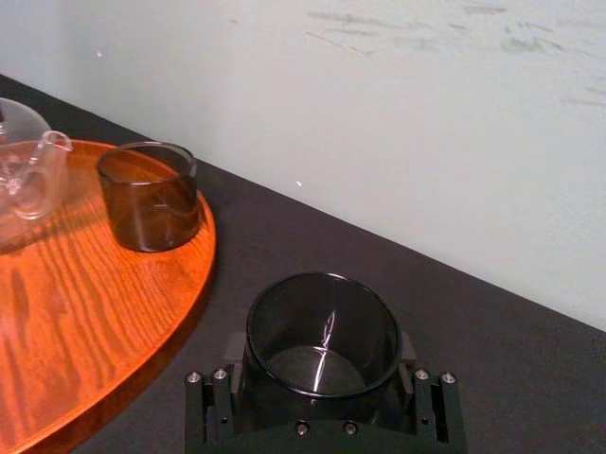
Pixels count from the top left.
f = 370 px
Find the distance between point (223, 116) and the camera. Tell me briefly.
Somewhere near 38.4 centimetres.
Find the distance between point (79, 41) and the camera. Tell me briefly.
Somewhere near 45.4 centimetres.
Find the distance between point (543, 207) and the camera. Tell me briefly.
Somewhere near 26.5 centimetres.
